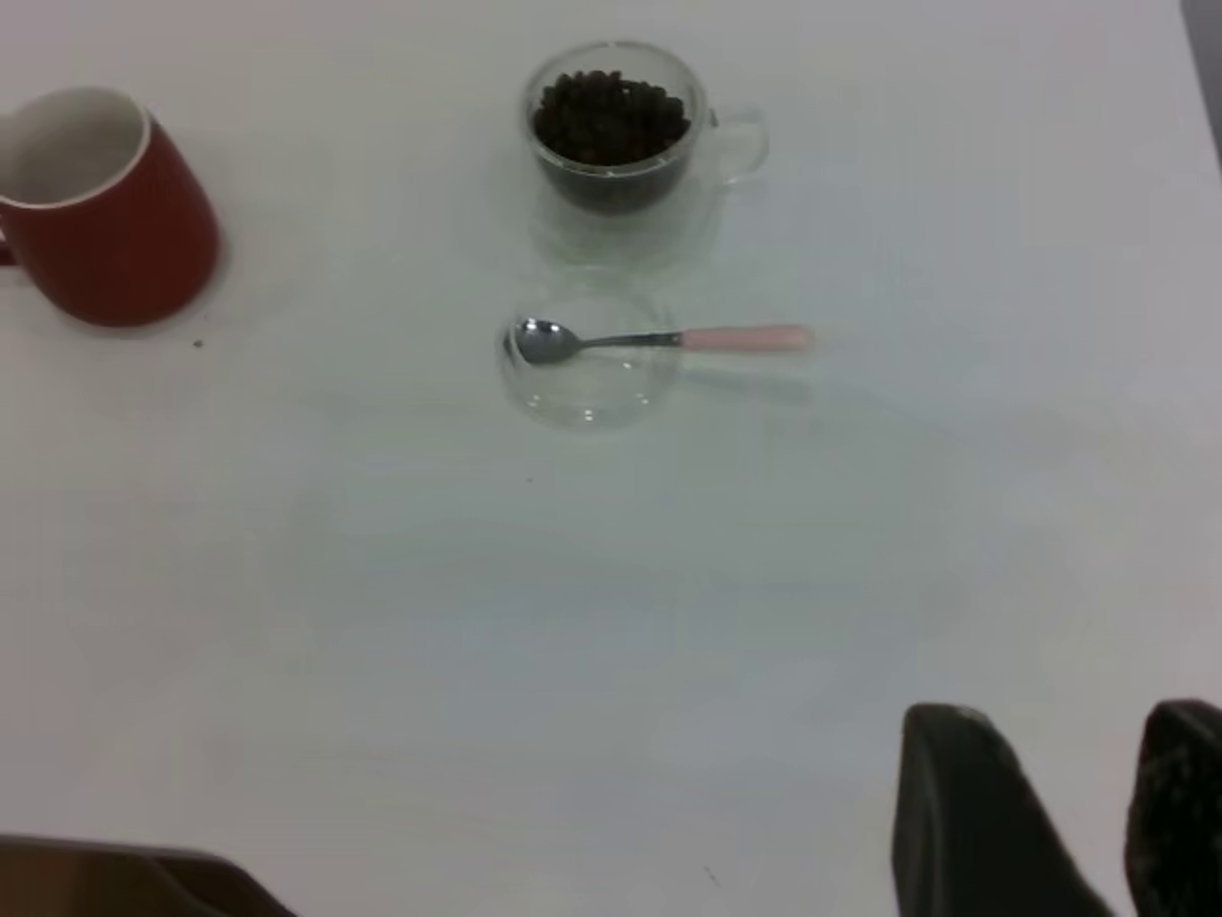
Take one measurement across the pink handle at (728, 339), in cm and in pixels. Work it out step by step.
Actual size ≈ 6.3 cm
Edge pixels: (682, 339), (812, 339)
Apparent size = 812 - 682 = 130 px
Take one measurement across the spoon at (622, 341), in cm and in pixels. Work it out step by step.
Actual size ≈ 14.5 cm
Edge pixels: (514, 341), (812, 341)
Apparent size = 812 - 514 = 298 px
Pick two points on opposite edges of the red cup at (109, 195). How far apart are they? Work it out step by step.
Actual size ≈ 11.1 cm
Edge pixels: (109, 90), (109, 325)
Apparent size = 325 - 90 = 235 px
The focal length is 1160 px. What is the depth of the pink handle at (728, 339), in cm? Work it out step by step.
Depth = focal length · actual size / apparent size = 1160 · 6.3 / 130 = 56.2 cm
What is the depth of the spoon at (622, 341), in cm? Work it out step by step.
Depth = focal length · actual size / apparent size = 1160 · 14.5 / 298 = 56.4 cm
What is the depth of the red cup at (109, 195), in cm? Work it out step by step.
Depth = focal length · actual size / apparent size = 1160 · 11.1 / 235 = 54.8 cm
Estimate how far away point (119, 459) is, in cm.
55.5
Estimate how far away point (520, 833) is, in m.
0.457
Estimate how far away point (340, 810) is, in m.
0.466
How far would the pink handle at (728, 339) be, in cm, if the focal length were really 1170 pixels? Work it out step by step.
Depth = focal length · actual size / apparent size = 1170 · 6.3 / 130 = 56.7 cm
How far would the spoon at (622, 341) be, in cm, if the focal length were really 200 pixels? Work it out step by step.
Depth = focal length · actual size / apparent size = 200 · 14.5 / 298 = 9.7 cm
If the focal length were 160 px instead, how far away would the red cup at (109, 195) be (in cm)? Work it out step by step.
Depth = focal length · actual size / apparent size = 160 · 11.1 / 235 = 7.6 cm
